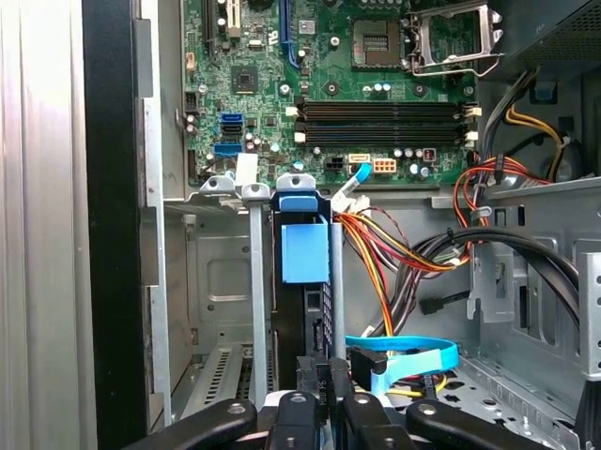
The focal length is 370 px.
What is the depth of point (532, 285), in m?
0.281
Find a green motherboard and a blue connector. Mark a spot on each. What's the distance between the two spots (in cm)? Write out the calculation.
Green motherboard: pixel (331, 63), depth ~ 31.1 cm
Blue connector: pixel (222, 150), depth ~ 30.1 cm
Difference in the image plane ~ 11.7 cm
Depth difference = 31.1 - 30.1 = 1.0 cm
Total distance = sqrt(difference in the image plane**2 + depth difference**2) = sqrt(11.7**2 + 1.0**2) = 11.7 cm
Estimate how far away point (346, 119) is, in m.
0.306
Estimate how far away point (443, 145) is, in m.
0.315
